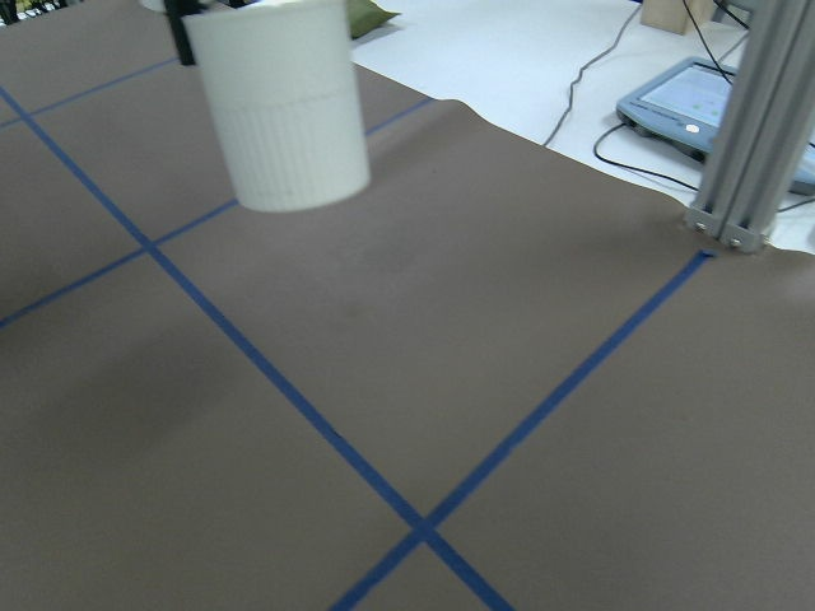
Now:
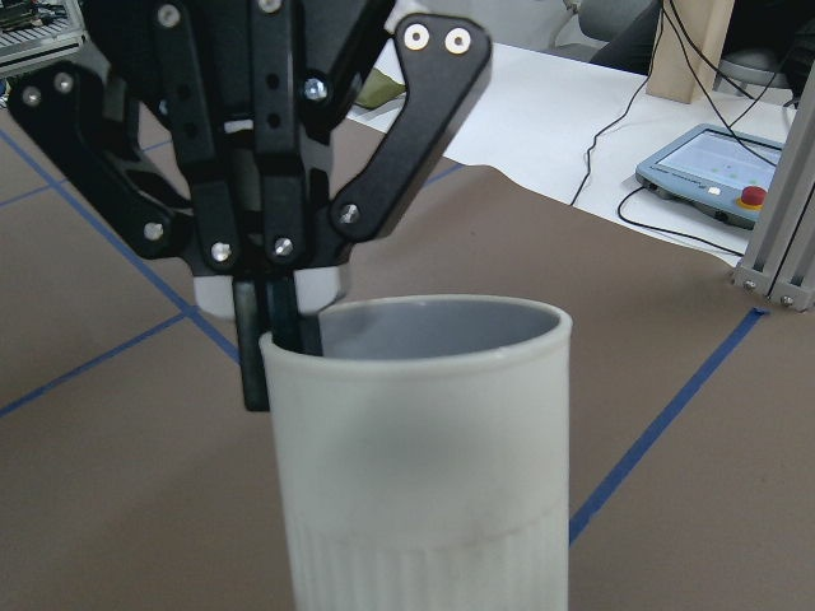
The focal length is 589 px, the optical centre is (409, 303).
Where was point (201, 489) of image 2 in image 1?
[150, 416]
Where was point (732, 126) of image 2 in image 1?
[721, 60]
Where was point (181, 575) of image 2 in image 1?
[126, 494]
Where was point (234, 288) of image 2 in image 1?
moved
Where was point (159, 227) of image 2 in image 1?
moved
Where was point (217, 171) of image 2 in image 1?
moved
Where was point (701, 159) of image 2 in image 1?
[683, 95]
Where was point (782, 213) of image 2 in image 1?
[732, 154]
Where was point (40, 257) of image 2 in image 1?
[8, 191]
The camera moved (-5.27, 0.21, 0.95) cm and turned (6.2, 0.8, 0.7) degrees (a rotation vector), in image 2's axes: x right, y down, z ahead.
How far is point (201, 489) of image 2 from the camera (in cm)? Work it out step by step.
Match in image 1: (150, 416)
Lens distortion: small
Without the rotation = (150, 416) rotated by (-6.2, -0.8, -0.7) degrees = (135, 488)
Disparity in x = 135 - 201 = -66 px
Pixels from centre = 135 - 409 = -274 px
Depth = (focal length · move right - pixels from centre · move ahead) / disparity = (589 · (-5.27) - (-274) · 0.95) / (-66) = (-3104.03 - (-260.3)) / (-66) = -2843.73 / (-66) = 43.1 cm
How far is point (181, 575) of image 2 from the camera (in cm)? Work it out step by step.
Match in image 1: (126, 494)
Lens distortion: small
Without the rotation = (126, 494) rotated by (-6.2, -0.8, -0.7) degrees = (106, 573)
Disparity in x = 106 - 181 = -75 px
Pixels from centre = 106 - 409 = -303 px
Depth = (focal length · move right - pixels from centre · move ahead) / disparity = (589 · (-5.27) - (-303) · 0.95) / (-75) = (-3104.03 - (-287.85)) / (-75) = -2816.18 / (-75) = 37.5 cm
